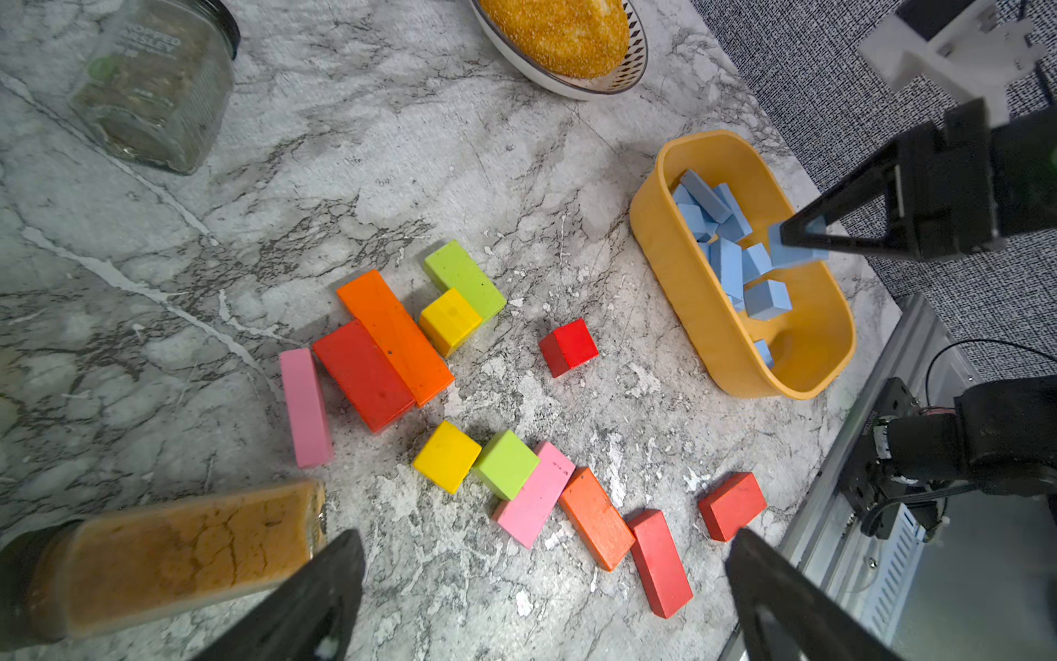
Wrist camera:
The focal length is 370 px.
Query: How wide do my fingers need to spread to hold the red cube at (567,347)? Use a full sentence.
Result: The physical width of the red cube at (567,347) comes out to 3.7 centimetres.
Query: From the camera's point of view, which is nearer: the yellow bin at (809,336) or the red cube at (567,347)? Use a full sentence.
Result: Of the yellow bin at (809,336) and the red cube at (567,347), the one in front from the camera's view is the red cube.
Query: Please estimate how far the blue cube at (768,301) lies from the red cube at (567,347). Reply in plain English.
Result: Straight-line distance, the blue cube at (768,301) to the red cube at (567,347): 23.6 centimetres.
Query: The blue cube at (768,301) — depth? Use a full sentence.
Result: The blue cube at (768,301) lies at roughly 36.9 centimetres from the camera.
